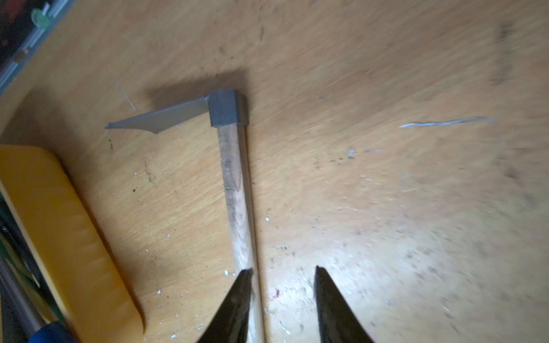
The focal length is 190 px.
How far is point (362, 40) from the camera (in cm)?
16.8
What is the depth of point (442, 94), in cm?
15.7
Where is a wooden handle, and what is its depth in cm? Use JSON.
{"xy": [231, 136], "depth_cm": 18.5}
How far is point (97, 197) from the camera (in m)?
0.282
